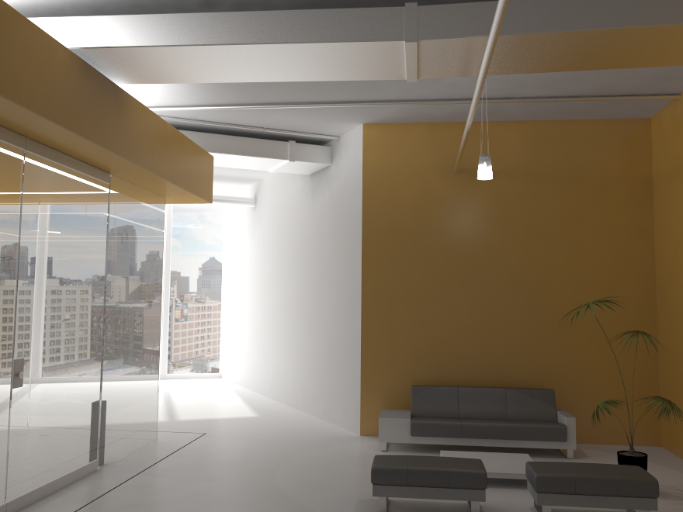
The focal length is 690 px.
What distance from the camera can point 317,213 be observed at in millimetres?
11612

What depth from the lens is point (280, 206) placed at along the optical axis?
13.4m

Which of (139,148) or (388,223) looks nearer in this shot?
(139,148)

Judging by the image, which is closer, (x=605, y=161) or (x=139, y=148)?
(x=139, y=148)

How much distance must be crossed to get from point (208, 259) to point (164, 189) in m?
8.53

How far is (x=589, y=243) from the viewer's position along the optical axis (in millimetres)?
9635

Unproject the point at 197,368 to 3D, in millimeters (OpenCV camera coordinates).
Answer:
(-3543, 2776, 16928)

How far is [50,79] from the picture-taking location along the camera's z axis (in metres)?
5.52

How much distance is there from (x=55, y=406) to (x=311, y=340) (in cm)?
549

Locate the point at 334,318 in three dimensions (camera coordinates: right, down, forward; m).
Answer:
(-0.10, 0.97, 10.77)

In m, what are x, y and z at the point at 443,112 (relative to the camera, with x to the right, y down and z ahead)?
(1.40, -1.98, 9.47)

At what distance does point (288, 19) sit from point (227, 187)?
33.4ft

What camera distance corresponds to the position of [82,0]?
19.8ft

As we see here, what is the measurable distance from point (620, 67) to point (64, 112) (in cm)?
500

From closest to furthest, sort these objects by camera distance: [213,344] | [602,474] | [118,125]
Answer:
[602,474] < [118,125] < [213,344]

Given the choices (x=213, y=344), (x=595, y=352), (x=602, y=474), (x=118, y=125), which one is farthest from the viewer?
(x=213, y=344)

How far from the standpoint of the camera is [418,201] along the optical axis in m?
9.94

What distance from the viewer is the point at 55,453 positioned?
665cm

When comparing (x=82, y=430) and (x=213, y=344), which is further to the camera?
(x=213, y=344)

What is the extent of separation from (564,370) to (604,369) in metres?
0.53

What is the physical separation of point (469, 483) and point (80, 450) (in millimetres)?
3985

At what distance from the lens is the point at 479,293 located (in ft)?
32.0

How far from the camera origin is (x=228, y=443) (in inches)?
358
